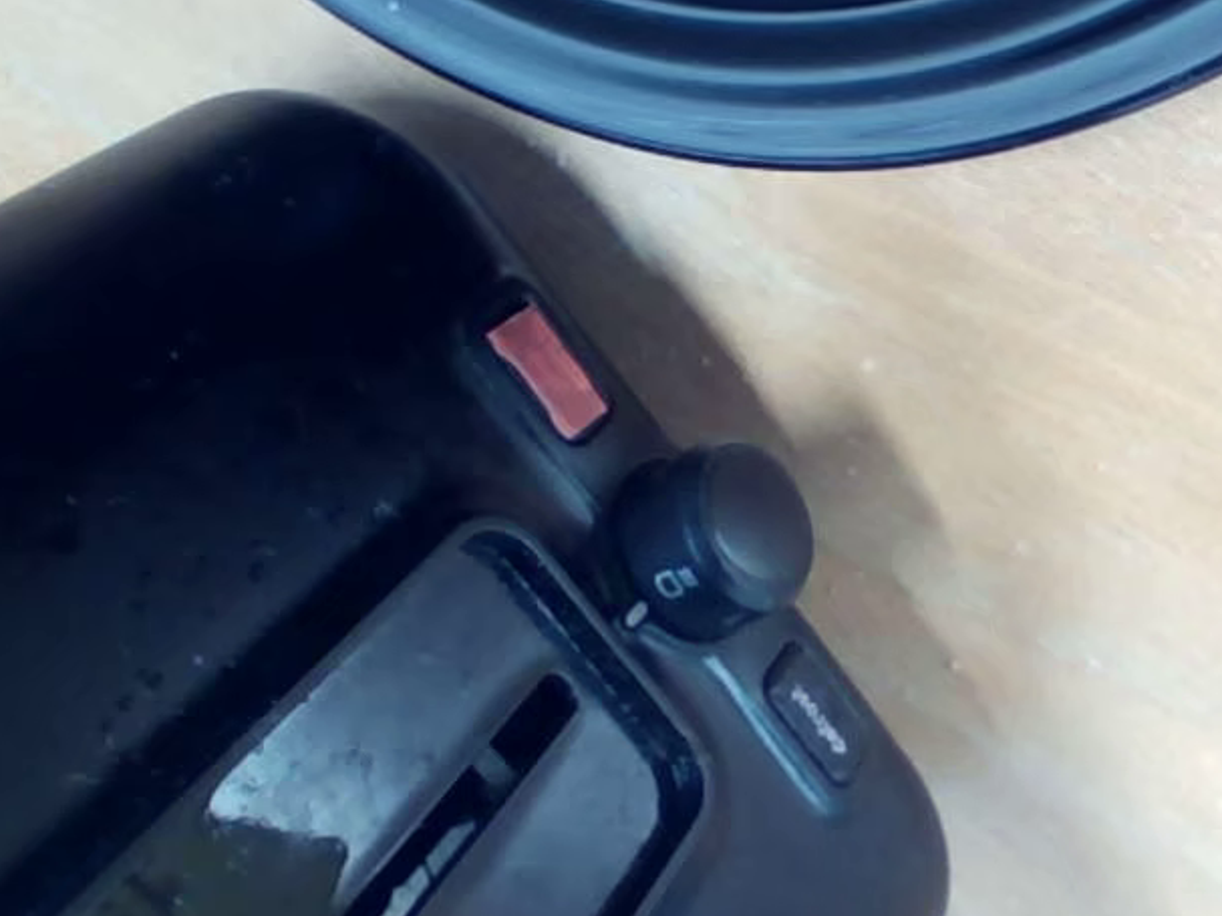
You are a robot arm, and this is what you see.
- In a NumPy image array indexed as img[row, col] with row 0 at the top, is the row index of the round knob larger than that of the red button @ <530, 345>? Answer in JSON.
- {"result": "yes"}
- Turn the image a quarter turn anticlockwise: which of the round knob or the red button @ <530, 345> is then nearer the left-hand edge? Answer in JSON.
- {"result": "the red button"}
